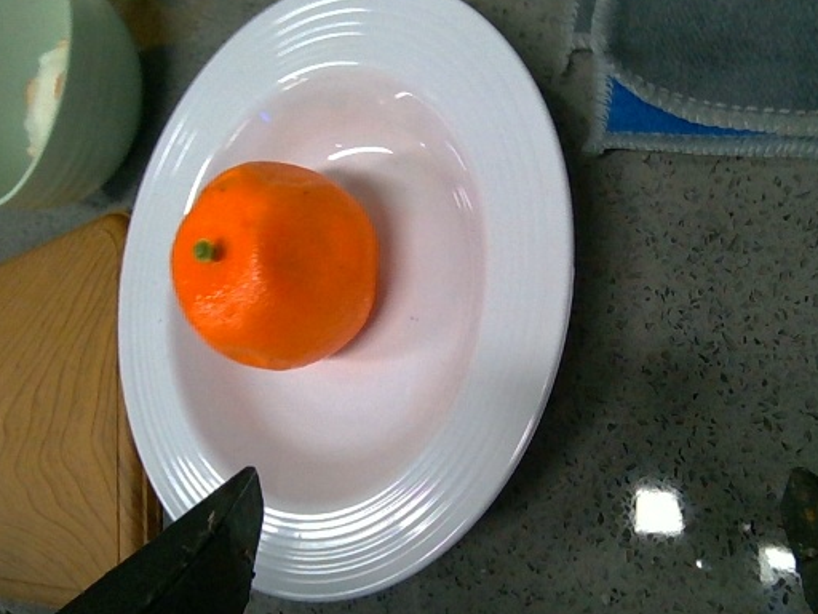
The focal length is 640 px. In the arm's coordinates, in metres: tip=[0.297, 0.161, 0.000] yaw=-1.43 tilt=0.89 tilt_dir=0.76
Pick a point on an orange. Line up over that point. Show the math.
Orange: pixel (273, 261)
Going straight down, the gripper lands at: (687, 468)
Error right in the picture ≈ -0.109 m
Error up in the picture ≈ 0.062 m
Picture right, in the arm's axes = (cos(yaw), sin(yaw)) = (cos(-1.43), sin(-1.43)) = (0.140, -0.990)
Picture up, in the arm's axes = (-sin(yaw), cos(yaw)) = (0.990, 0.140)
Move = error right · picture right + error up · picture up = -0.109 · (0.140, -0.990) + 0.062 · (0.990, 0.140) = (0.046, 0.117) m
New position = tip + move = (0.297, 0.161) + (0.046, 0.117) = (0.343, 0.278) m
Distance to move = √(0.046² + 0.117²) = 0.126 m
Lined up before the move (within 0.02 m)? 0.126 ≥ 0.02, so no
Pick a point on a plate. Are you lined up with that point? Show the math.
Plate: pixel (369, 79)
Going straight down, the gripper lands at: (687, 468)
Error right in the picture ≈ -0.102 m
Error up in the picture ≈ 0.141 m
Picture right, in the arm's axes = (cos(yaw), sin(yaw)) = (cos(-1.43), sin(-1.43)) = (0.140, -0.990)
Picture up, in the arm's axes = (-sin(yaw), cos(yaw)) = (0.990, 0.140)
Move = error right · picture right + error up · picture up = -0.102 · (0.140, -0.990) + 0.141 · (0.990, 0.140) = (0.125, 0.121) m
New position = tip + move = (0.297, 0.161) + (0.125, 0.121) = (0.422, 0.282) m
Distance to move = √(0.125² + 0.121²) = 0.174 m
Lined up (within 0.02 m)? 0.174 ≥ 0.02, so no
